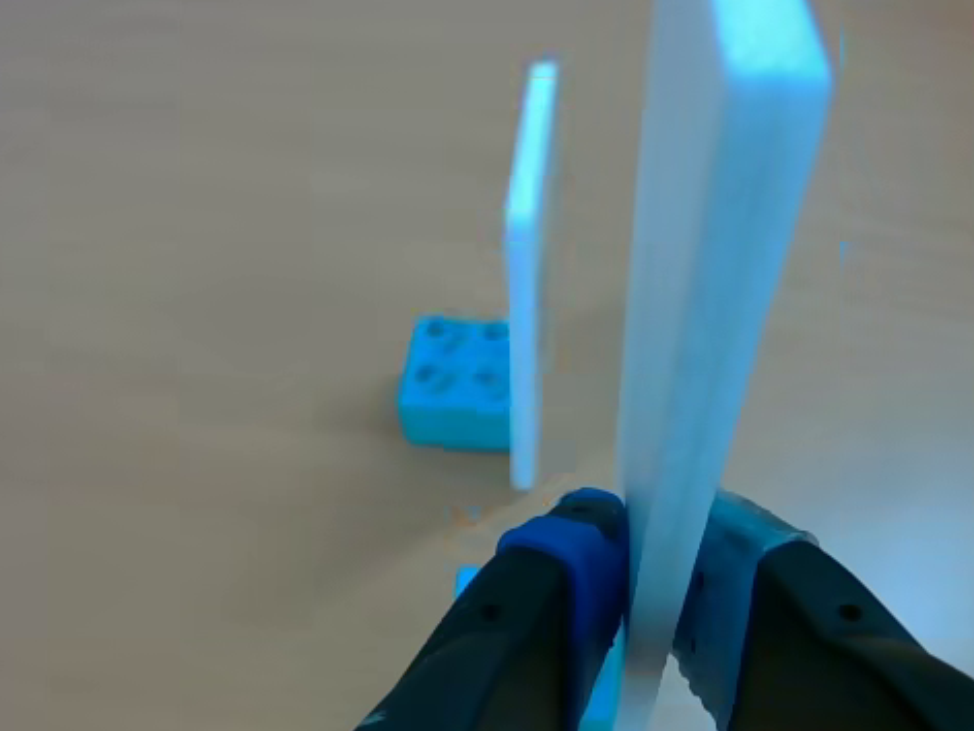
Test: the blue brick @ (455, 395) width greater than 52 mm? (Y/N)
N
